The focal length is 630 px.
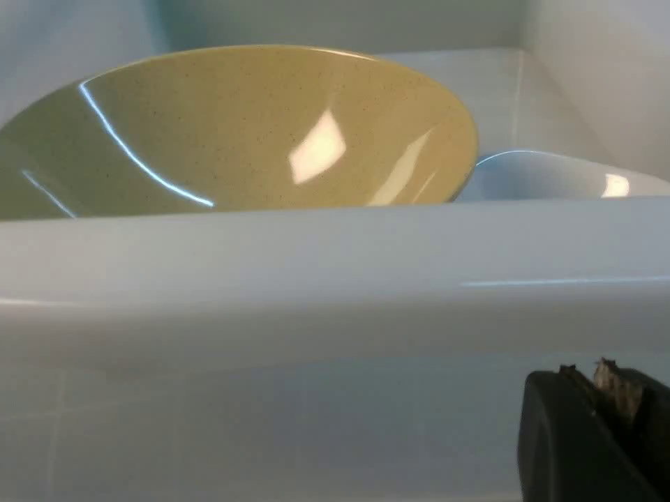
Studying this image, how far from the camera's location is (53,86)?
0.364m

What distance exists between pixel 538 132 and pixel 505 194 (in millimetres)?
115

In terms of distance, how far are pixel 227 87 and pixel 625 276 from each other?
0.331 metres

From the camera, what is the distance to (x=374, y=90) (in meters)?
0.395

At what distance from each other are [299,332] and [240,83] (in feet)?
1.028

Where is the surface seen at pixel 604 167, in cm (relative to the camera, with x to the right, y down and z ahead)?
(16.8, -5.2, 39.2)

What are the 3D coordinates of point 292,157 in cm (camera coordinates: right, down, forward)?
(-2.7, -6.0, 40.1)

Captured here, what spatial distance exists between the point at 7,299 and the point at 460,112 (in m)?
0.264

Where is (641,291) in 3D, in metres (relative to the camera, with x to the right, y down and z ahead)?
(0.059, 0.008, 0.121)

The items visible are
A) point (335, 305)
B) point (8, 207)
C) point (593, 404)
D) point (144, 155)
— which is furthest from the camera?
point (144, 155)

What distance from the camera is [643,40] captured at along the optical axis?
0.409 m

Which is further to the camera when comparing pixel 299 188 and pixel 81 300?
pixel 299 188

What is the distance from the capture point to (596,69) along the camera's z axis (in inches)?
18.48

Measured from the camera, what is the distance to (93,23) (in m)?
0.443

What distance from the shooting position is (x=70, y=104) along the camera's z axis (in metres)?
0.342

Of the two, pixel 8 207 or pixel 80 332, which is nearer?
pixel 80 332

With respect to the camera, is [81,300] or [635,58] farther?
[635,58]

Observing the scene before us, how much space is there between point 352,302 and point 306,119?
30.0 cm

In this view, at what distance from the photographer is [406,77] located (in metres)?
0.386

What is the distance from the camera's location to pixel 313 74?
0.410 metres

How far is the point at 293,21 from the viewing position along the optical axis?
1.950 feet

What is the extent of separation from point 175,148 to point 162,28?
10.29 inches

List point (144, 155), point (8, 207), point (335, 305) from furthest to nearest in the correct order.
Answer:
point (144, 155) → point (8, 207) → point (335, 305)
